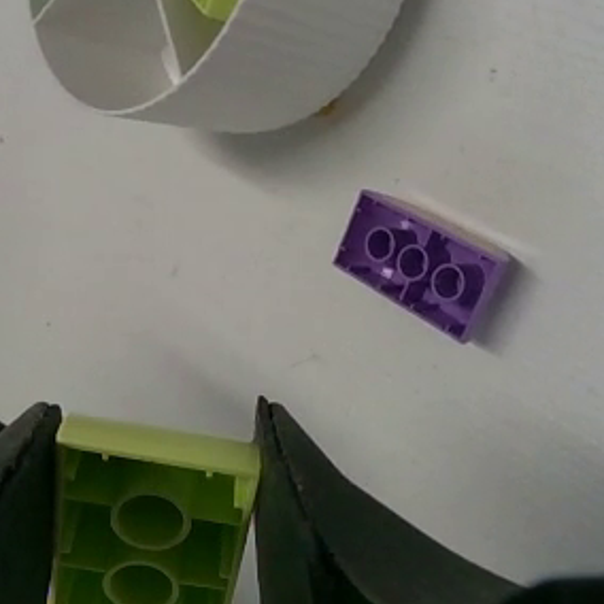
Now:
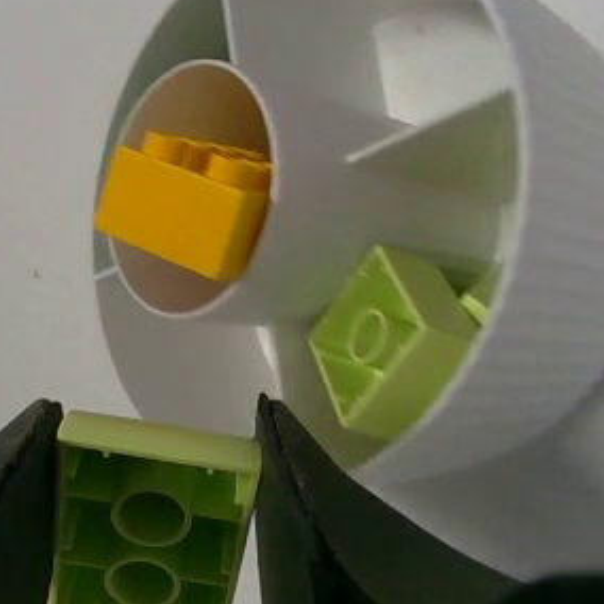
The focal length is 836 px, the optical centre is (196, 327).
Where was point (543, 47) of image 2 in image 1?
out of view
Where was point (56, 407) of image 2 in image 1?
on the gripper
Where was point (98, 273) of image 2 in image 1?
[35, 18]
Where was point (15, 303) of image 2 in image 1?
out of view
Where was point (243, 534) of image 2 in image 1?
on the gripper
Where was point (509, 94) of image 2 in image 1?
out of view
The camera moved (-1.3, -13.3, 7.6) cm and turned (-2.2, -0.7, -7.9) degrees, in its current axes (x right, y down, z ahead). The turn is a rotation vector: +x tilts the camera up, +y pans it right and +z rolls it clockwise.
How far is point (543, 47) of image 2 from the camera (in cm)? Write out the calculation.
Match in image 1: out of view, so can't triangulate
Estimated depth ≈ 17.6 cm
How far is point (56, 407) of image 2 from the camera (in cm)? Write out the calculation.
Match in image 1: it moves with the camera, so can't triangulate
Estimated depth ≈ 14.3 cm
